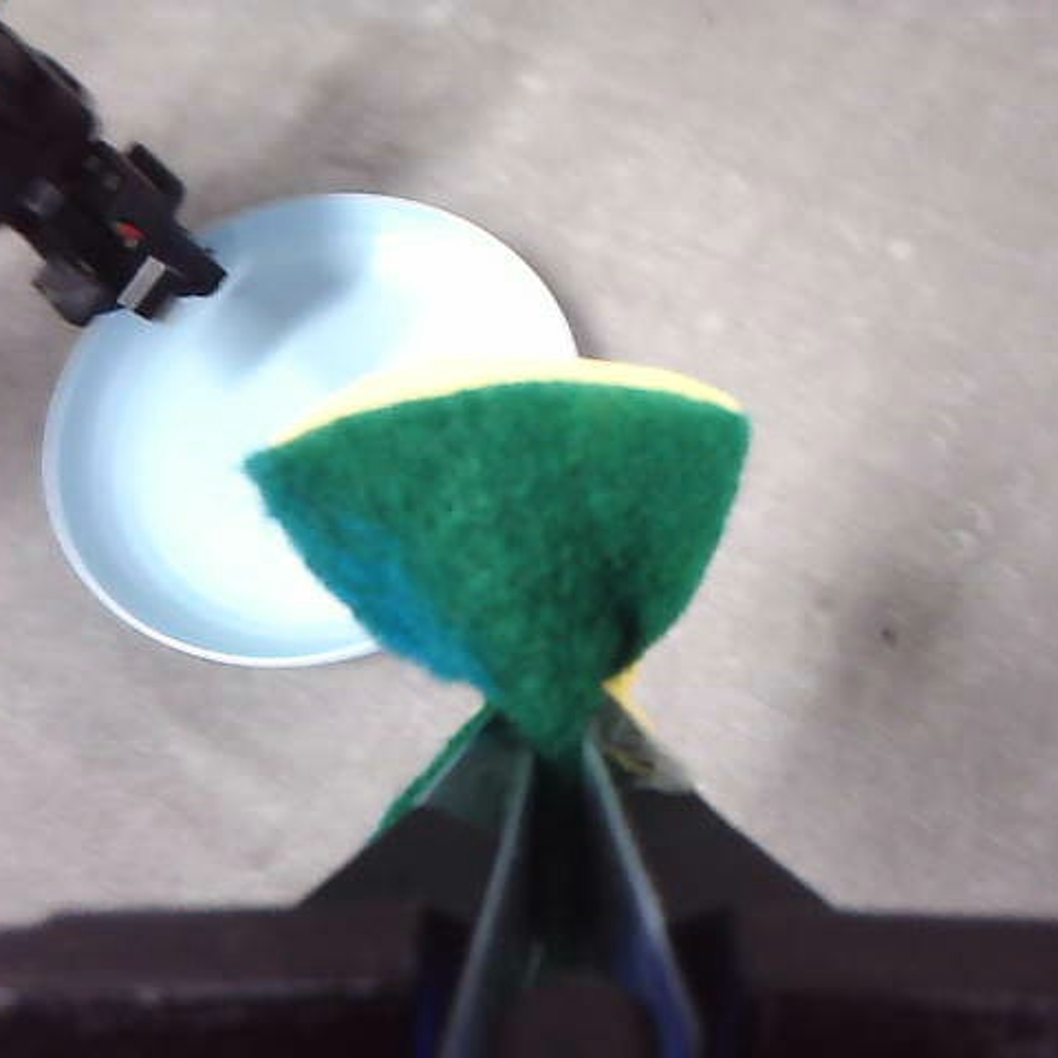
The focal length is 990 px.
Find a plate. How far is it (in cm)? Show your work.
Pixel: (342, 287)
Endpoints: (136, 626), (423, 206)
Size in the image = √((423 − 136)² + (626 − 206)²) = 509 px
Real size ≈ 19.9 cm
Depth = focal length × real size ÷ size in the image = 990 × 19.9 ÷ 509 = 38.7 cm
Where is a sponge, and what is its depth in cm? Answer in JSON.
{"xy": [512, 519], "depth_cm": 11.0}
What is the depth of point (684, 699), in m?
0.346
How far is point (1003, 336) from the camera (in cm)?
39.5
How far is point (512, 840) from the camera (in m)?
0.092
